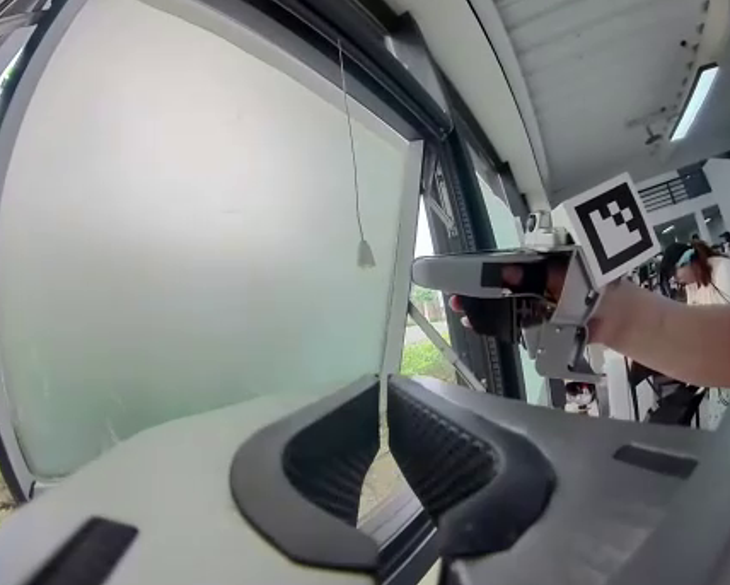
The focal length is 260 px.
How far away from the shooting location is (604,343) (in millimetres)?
164

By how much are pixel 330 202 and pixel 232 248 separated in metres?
0.218

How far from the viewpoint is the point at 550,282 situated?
0.167 m

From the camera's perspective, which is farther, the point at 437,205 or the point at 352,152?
the point at 437,205

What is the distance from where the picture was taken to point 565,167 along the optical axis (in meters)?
2.525

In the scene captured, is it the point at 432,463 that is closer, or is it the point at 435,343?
the point at 432,463

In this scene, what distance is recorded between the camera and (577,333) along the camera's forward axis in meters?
0.163

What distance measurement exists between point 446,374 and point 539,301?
0.522 metres

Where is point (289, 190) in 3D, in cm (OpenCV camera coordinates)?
(-13.9, -18.1, 43.0)

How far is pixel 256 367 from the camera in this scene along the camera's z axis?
17.54 inches

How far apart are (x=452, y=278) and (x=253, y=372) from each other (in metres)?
0.395

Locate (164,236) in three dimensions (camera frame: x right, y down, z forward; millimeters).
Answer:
(-281, -70, 306)

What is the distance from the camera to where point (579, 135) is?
187.3cm

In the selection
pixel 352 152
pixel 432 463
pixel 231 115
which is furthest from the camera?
pixel 352 152

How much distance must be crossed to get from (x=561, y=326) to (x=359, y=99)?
572 mm

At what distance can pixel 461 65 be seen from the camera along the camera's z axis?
3.254 feet

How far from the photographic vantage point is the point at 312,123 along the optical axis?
1.415 ft

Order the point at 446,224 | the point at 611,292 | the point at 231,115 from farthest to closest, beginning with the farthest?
the point at 446,224, the point at 231,115, the point at 611,292

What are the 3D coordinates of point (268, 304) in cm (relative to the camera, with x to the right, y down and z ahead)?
(-17.0, 2.3, 44.6)

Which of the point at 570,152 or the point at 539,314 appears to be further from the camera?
the point at 570,152

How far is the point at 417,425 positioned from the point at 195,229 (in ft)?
1.272

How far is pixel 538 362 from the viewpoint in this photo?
18.2cm

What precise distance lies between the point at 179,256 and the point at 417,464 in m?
0.387
